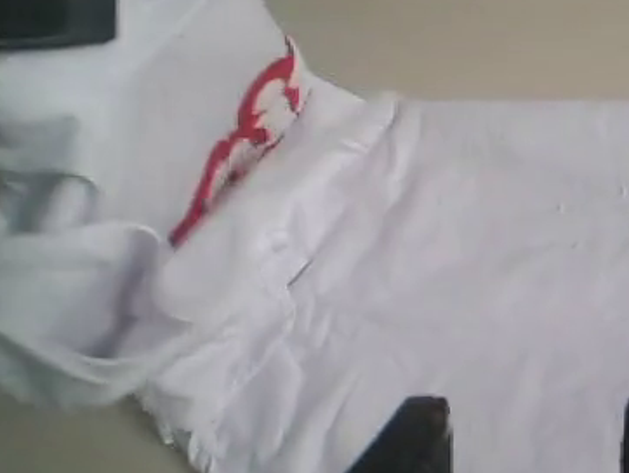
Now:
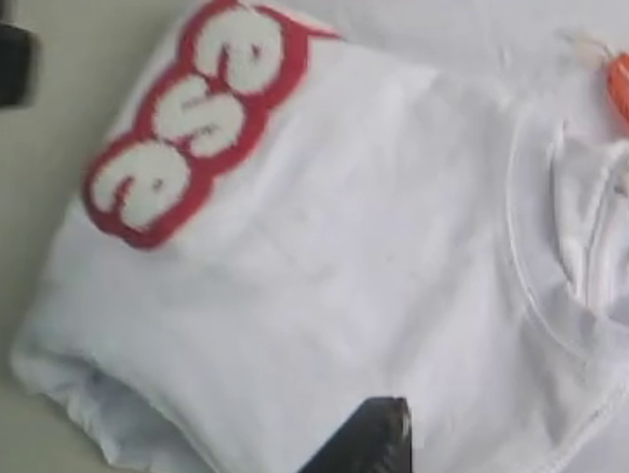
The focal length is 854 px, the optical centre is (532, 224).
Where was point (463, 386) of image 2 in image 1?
out of view
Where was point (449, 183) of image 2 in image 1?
[560, 299]
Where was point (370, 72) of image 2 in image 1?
[499, 188]
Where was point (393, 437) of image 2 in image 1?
on the gripper
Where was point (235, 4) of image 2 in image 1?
moved
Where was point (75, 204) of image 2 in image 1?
hidden
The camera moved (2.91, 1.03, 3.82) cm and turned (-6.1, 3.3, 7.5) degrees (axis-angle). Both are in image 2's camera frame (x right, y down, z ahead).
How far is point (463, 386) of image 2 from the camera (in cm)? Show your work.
Same point in image 1: out of view, so can't triangulate
Depth ≈ 34.8 cm
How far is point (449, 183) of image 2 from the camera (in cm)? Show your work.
Same point in image 1: (560, 299)
Lens distortion: small
Without the rotation = (560, 299) rotated by (6.1, -3.3, -7.5) degrees = (514, 207)
Parallax in x = 514 - 449 = 65 px
Pixels from centre = 514 - 532 = -18 px
Depth = (focal length · move right - pixels from centre · move ahead) / parallax = (854 · 2.91 - (-18) · 3.82) / 65 = (2485.14 - (-68.76)) / 65 = 2553.9 / 65 = 39.3 cm
